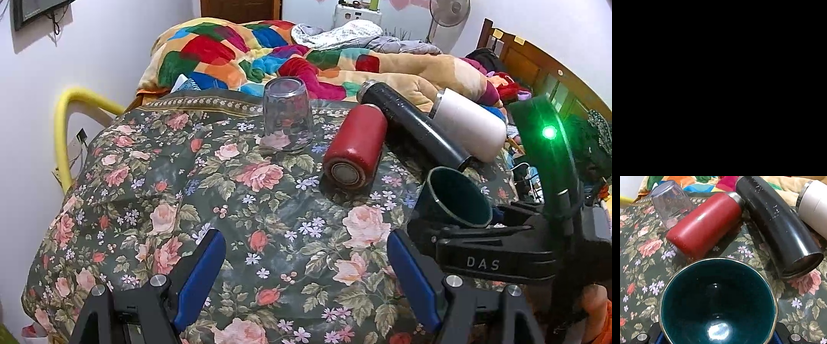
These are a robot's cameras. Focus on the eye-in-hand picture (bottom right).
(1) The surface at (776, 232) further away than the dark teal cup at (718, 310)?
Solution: Yes
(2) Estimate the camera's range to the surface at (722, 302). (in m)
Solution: ~0.118 meters
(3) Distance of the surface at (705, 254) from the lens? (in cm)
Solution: ~18.6 centimeters
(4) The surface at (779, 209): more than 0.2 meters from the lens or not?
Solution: No
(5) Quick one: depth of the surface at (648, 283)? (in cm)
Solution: ~19.6 centimeters
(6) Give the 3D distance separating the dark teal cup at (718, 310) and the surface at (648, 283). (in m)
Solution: ~0.138 meters
